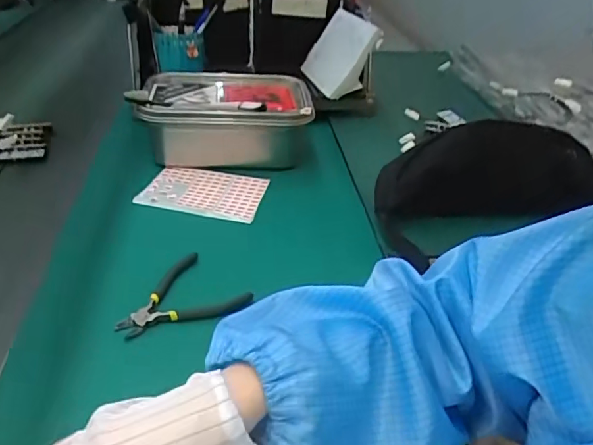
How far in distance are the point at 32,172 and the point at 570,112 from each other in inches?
33.62

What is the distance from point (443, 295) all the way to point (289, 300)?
0.377 ft

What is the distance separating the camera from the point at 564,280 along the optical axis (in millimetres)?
321

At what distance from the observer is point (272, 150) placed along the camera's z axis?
0.725 m

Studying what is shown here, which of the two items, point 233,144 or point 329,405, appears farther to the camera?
point 233,144

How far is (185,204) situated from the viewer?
2.098ft

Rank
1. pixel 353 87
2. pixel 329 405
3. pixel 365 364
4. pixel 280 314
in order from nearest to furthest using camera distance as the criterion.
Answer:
pixel 329 405 → pixel 365 364 → pixel 280 314 → pixel 353 87

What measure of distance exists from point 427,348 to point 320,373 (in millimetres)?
105

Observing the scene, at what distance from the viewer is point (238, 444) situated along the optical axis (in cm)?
28.6

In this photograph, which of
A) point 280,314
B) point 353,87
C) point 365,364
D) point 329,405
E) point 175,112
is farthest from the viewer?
point 353,87

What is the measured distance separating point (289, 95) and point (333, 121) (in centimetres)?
10.7

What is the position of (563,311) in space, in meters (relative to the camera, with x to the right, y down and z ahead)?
(0.159, 0.053, 0.323)

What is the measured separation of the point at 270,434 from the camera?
30.6 centimetres

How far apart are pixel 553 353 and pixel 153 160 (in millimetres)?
541

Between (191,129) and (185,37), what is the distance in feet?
0.722

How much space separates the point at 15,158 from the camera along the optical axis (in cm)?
71.5

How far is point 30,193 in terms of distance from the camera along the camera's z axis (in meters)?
0.683

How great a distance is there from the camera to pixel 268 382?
29.9 cm

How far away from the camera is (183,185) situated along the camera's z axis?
27.00 inches

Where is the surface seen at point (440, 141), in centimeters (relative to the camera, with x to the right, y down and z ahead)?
(16.5, -9.3, 60.9)

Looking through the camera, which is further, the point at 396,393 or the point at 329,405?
the point at 396,393

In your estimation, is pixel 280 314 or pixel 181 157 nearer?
pixel 280 314

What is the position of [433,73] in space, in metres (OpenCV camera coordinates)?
(0.304, -0.334, 1.183)
